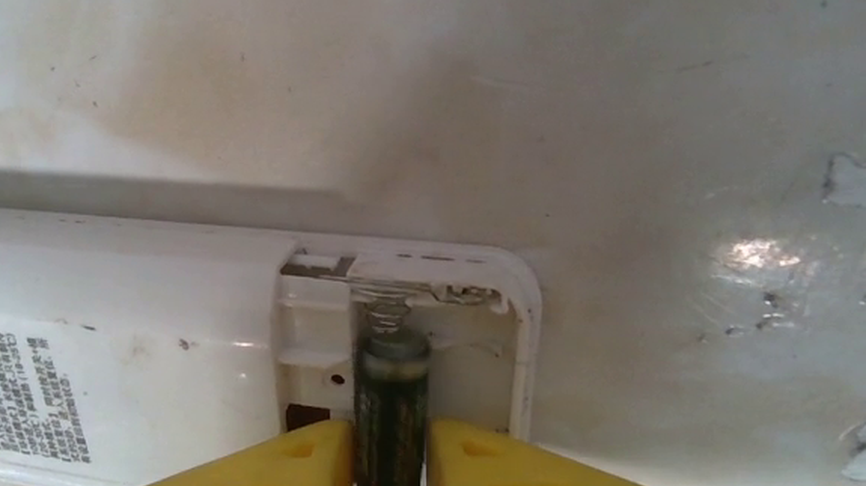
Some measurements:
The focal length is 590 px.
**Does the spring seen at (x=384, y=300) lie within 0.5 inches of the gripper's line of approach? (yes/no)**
no

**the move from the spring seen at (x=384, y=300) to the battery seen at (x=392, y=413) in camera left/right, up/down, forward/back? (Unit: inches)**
0.0 right / 0.6 down / 0.0 forward

